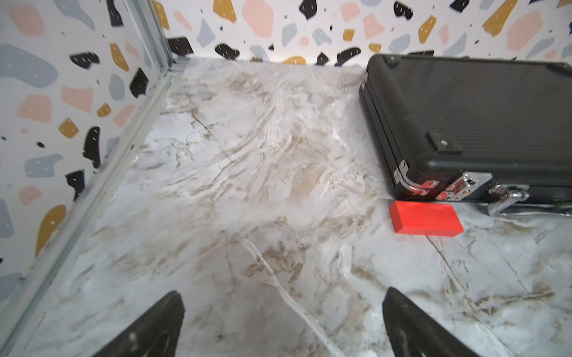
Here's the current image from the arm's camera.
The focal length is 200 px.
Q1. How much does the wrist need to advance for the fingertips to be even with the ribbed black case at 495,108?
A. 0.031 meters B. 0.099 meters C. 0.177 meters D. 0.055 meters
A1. C

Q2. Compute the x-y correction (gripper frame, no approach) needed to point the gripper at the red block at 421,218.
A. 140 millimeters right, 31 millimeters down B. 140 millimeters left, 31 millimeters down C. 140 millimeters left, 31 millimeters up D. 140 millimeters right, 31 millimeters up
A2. A

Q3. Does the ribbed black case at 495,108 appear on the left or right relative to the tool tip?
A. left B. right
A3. B

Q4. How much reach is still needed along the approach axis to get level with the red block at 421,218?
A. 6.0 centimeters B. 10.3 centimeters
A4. B

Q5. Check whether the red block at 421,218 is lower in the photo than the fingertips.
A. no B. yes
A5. A

